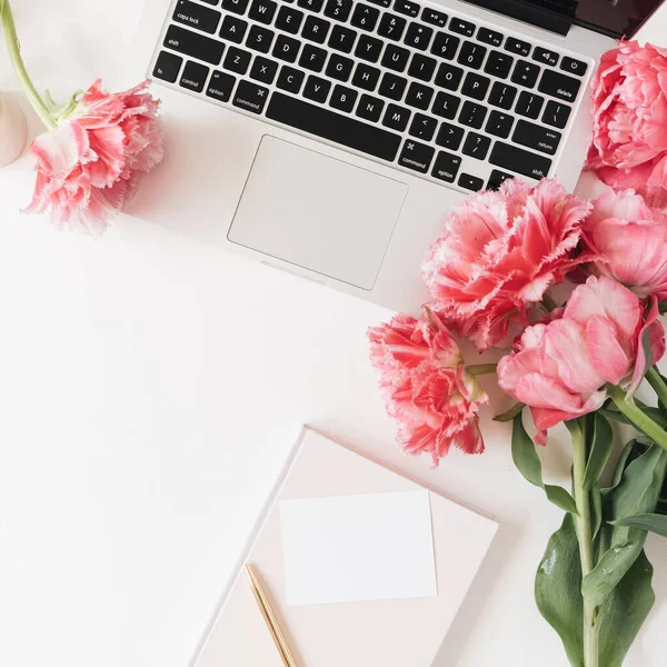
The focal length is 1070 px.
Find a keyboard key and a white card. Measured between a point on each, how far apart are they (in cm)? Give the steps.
Keyboard key: at (334, 127), depth ≈ 72.8 cm
White card: at (358, 548), depth ≈ 77.1 cm
Difference in the image plane ≈ 29.6 cm
Depth difference = 77.1 − 72.8 = 4.3 cm
Distance = √(difference in the image plane² + depth difference²) = √(29.6² + 4.3²) = 29.9 cm
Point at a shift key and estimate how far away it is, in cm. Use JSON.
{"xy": [519, 160], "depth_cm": 72.5}
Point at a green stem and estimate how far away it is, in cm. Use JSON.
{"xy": [584, 544], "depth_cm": 73.7}
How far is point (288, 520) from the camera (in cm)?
76.5
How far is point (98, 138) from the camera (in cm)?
68.0
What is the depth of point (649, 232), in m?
0.655
